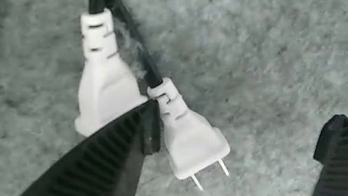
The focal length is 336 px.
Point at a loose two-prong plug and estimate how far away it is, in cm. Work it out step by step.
Position in the image: (192, 143)
Edges: (160, 85), (206, 166)
Size in pixels = √((206 - 160)² + (166 - 85)²) = 93 px
Physical size ≈ 3.8 cm
Distance from the camera = focal length · physical size / size in pixels = 336 · 3.8 / 93 = 13.7 cm
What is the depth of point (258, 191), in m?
0.18
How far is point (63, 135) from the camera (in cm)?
13.4
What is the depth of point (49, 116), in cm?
12.9
